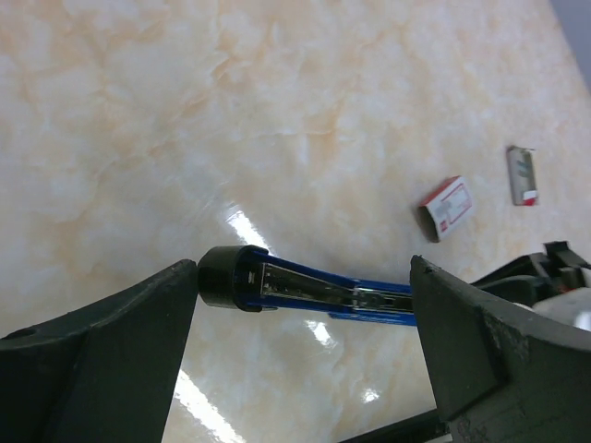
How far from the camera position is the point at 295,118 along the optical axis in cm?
28.4

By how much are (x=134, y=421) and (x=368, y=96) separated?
308 millimetres

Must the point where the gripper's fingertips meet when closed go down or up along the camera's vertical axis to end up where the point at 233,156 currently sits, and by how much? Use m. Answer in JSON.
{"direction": "up", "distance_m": 0.065}

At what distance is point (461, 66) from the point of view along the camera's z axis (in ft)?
1.36

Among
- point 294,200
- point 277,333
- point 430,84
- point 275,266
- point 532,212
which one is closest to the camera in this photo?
point 275,266

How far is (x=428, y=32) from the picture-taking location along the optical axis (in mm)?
391

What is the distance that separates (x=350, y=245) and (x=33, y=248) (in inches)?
8.31

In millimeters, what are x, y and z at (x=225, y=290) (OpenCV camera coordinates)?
(-29, 27, 140)

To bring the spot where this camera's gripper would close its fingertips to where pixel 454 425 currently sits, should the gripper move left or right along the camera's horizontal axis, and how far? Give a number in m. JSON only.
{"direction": "right", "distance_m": 0.044}

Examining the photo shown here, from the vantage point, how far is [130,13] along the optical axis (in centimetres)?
22.9

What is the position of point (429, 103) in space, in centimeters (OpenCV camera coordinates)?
(13.5, -12.4, 37.5)

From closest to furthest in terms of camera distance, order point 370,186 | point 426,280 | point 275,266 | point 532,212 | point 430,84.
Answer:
point 426,280 → point 275,266 → point 370,186 → point 430,84 → point 532,212

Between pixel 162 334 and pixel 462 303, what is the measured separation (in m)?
0.09

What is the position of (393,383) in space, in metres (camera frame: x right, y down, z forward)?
(0.078, 0.135, 0.300)

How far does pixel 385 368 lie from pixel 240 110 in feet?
0.77

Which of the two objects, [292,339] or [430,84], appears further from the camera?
[430,84]

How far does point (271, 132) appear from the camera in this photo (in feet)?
0.89

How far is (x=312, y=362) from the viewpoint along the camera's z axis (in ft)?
0.86

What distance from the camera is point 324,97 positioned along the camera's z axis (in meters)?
0.30

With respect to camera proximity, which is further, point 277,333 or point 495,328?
point 277,333

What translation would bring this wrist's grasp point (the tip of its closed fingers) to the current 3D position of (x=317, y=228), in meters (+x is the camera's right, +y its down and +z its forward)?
(0.012, -0.014, 0.132)

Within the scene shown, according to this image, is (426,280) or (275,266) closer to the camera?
(426,280)

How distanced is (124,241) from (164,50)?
129 millimetres

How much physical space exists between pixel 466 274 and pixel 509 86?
270 millimetres

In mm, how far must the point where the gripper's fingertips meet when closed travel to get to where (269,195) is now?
122

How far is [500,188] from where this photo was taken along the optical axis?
0.42 m

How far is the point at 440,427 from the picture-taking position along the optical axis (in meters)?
0.31
